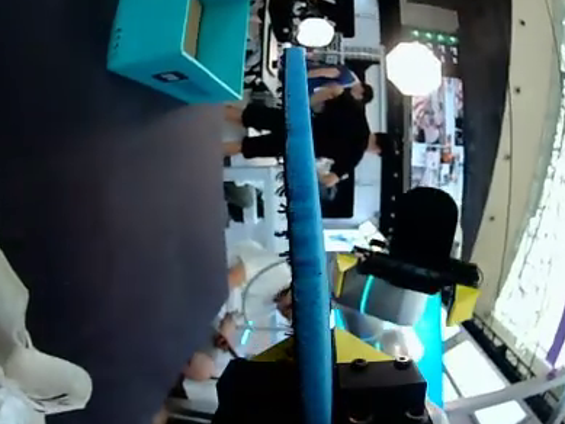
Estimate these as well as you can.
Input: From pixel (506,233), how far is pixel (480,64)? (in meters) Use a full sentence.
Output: A string stretched from pixel (506,233) to pixel (480,64) would measure 3.536 meters.
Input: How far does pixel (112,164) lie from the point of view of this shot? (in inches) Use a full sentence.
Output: Pixel (112,164) is at a depth of 17.5 inches.
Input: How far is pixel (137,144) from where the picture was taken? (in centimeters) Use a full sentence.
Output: Pixel (137,144) has a depth from the camera of 51.7 centimeters.
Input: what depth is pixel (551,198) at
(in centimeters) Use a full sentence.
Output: Relative to the camera, pixel (551,198) sits at a depth of 370.2 centimeters.
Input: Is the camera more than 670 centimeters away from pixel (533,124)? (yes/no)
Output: no
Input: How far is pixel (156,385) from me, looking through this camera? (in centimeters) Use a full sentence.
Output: From the lens, pixel (156,385) is about 53.1 centimeters away.
